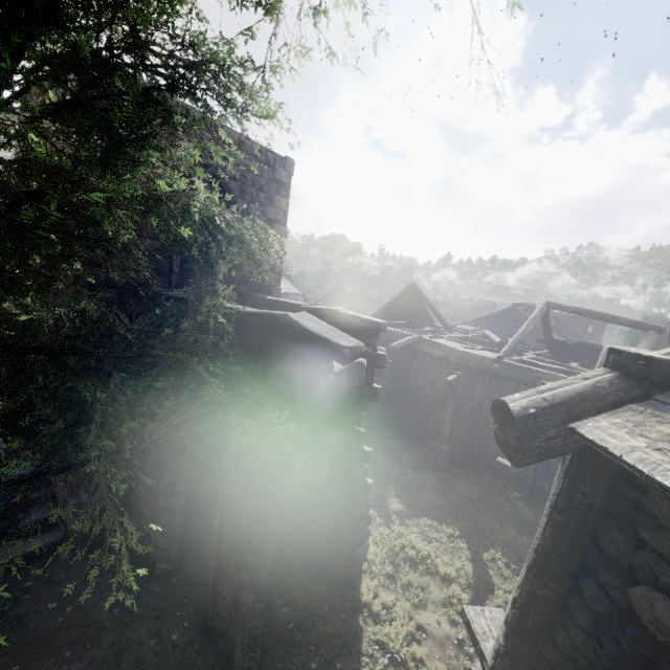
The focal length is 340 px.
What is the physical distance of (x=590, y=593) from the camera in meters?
2.60

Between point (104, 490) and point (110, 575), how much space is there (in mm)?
6547

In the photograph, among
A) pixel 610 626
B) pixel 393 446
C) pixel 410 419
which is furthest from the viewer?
pixel 410 419

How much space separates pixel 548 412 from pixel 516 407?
208 mm

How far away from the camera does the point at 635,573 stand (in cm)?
230

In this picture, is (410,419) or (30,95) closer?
(30,95)

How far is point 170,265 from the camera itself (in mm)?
8547

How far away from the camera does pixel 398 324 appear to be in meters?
25.5

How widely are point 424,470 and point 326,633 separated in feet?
31.4

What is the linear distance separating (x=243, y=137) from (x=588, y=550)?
11101 millimetres

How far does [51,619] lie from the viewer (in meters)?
6.57

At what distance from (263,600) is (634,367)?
22.3 feet

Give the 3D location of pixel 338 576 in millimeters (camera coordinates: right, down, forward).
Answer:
(97, 6398, 8883)

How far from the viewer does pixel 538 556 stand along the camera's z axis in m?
2.98

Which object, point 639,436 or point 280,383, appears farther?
point 280,383

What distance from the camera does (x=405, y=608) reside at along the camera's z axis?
854cm

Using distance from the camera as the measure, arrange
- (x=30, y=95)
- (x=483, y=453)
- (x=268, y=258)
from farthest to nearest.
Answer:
1. (x=483, y=453)
2. (x=30, y=95)
3. (x=268, y=258)

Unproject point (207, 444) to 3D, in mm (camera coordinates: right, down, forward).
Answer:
(-2472, 2126, 6512)

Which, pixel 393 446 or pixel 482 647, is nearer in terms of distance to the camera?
pixel 482 647

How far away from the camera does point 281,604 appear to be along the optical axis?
7.84 meters

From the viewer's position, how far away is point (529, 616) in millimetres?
2996

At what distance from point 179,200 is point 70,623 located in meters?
8.47

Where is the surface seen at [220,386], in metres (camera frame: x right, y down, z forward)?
(-1.51, 0.68, 4.41)
